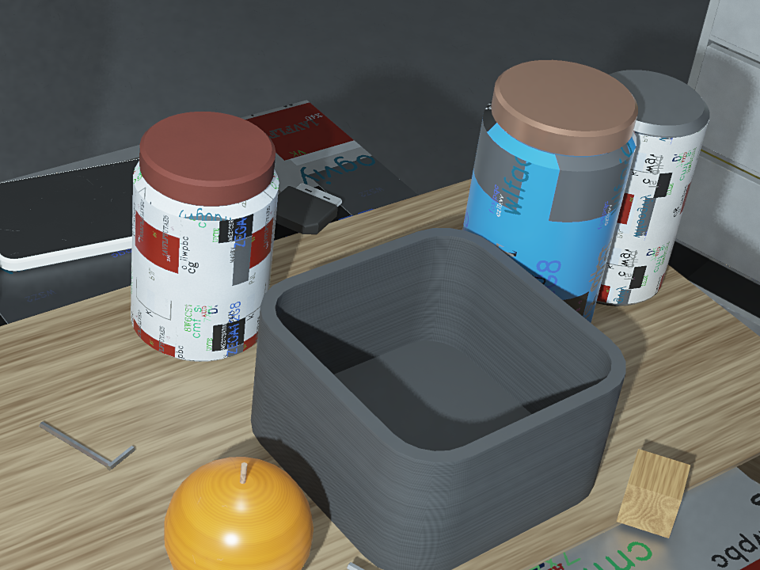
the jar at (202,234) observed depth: 73.7cm
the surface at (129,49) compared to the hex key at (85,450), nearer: The hex key at (85,450)
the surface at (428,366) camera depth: 80.8cm
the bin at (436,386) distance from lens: 79.6cm
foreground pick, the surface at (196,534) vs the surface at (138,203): The surface at (196,534)
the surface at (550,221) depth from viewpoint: 76.4cm
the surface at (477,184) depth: 78.5cm
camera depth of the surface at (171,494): 71.8cm
